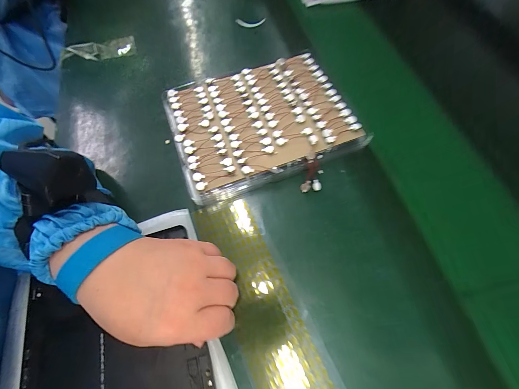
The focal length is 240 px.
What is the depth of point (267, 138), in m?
0.282
